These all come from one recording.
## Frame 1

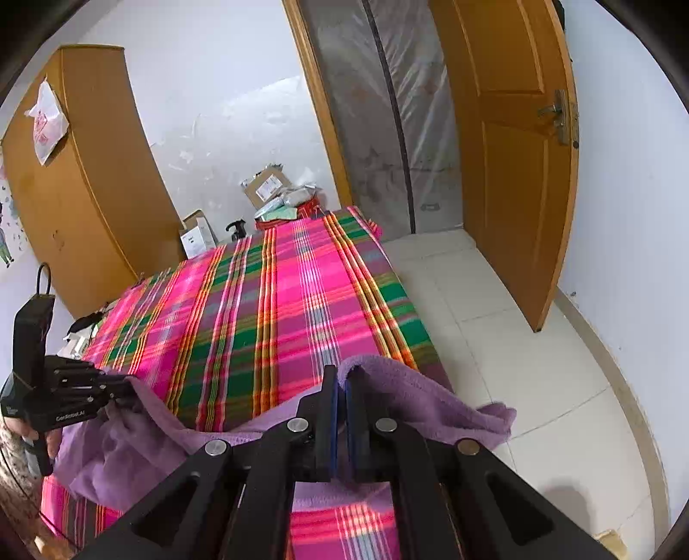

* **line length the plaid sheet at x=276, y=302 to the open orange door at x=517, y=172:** 1094 millimeters
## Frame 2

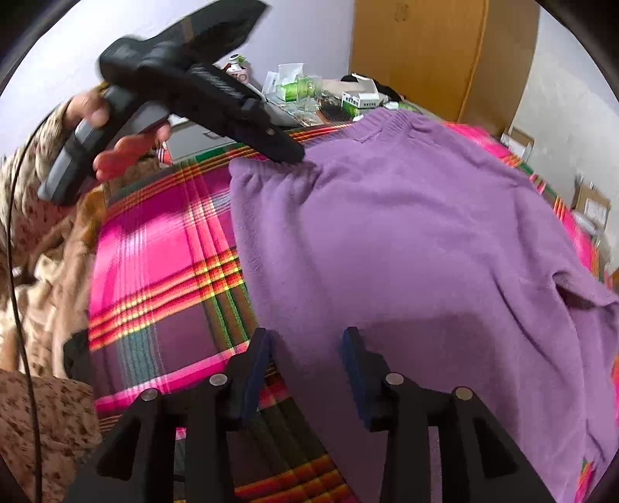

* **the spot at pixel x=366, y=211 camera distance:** 180 millimeters
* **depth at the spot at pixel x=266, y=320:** 134 millimeters
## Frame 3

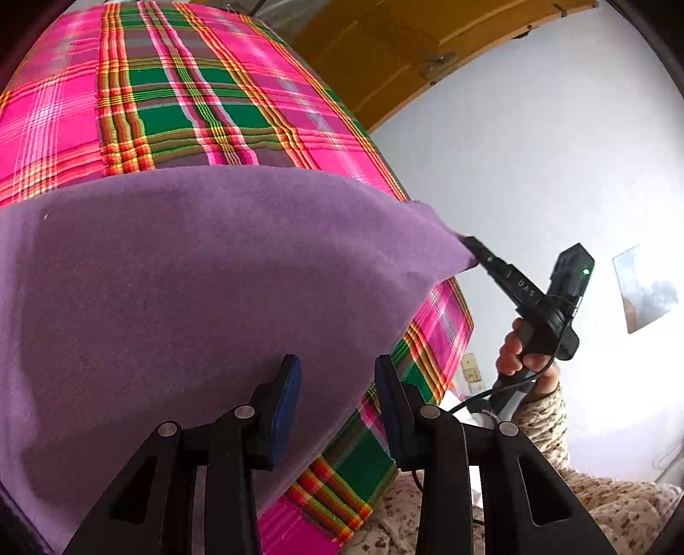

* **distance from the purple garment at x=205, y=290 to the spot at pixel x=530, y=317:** 281 millimeters
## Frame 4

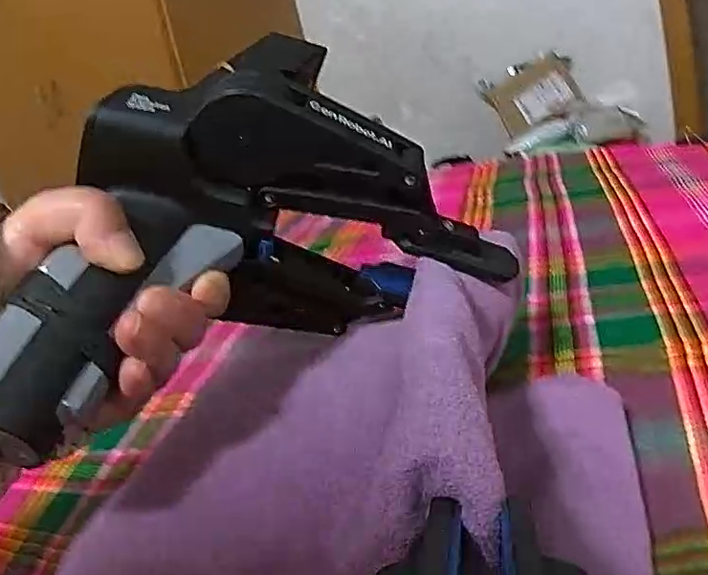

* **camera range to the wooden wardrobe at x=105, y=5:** 1111 millimeters
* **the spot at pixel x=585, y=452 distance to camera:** 212 millimeters
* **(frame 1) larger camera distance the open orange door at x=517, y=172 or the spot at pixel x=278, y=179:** The spot at pixel x=278, y=179
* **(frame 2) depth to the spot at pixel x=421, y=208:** 184 millimeters
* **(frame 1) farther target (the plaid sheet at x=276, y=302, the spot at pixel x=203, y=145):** The spot at pixel x=203, y=145
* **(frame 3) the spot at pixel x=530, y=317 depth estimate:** 220 millimeters
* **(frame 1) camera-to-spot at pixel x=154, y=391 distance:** 297 millimeters
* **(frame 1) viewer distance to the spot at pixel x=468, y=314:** 1168 millimeters
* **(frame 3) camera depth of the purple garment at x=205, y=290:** 106 millimeters
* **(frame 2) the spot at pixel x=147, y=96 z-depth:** 105 millimeters
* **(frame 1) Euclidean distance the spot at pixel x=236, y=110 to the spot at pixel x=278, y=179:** 465 millimeters
